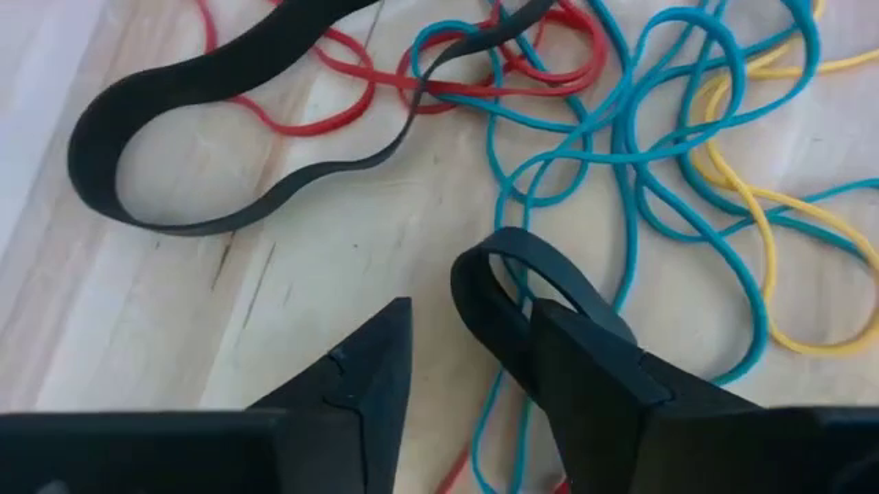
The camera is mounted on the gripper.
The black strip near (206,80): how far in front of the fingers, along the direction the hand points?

0.041 m

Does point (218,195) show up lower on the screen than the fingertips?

No

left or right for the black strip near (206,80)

Left

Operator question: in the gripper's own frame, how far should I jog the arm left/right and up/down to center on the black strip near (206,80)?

Left: 0.077 m, then up: 0.055 m

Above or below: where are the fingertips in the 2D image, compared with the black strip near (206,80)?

Below

